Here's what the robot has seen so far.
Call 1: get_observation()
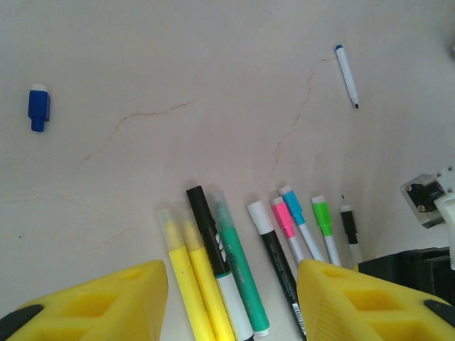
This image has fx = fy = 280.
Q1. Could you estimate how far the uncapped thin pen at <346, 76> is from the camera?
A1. The depth is 14.1 inches.

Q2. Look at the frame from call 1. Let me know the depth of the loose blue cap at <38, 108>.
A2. I'd say 9.0 inches.

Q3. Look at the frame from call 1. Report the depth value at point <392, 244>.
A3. I'd estimate 12.7 inches.

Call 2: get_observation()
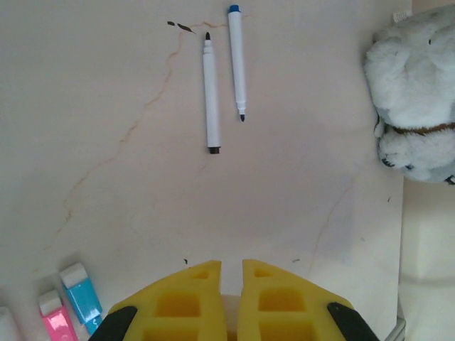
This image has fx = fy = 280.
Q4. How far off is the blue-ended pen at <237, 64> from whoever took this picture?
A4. Its depth is about 8.7 inches.

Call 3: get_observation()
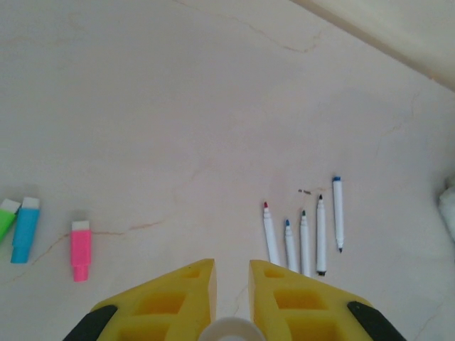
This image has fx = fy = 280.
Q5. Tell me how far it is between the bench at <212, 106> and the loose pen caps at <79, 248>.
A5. That's roughly 6.5 inches.

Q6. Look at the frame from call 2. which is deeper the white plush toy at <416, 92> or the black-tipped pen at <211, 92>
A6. That's the white plush toy.

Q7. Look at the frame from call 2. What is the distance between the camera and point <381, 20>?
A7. Depth: 15.9 inches.

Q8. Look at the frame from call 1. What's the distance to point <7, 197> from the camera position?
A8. 8.5 inches from the camera.

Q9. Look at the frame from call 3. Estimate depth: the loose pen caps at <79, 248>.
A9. Somewhere near 7.6 inches.

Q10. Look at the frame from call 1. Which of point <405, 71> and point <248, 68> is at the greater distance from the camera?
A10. point <405, 71>

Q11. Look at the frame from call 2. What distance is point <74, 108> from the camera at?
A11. I'd say 6.0 inches.

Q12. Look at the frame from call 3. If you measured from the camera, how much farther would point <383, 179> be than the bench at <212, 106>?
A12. Just about 4.5 inches.

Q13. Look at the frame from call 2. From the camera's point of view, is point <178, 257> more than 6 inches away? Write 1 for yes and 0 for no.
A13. 1

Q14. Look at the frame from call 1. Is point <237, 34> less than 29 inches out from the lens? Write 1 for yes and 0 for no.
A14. 1

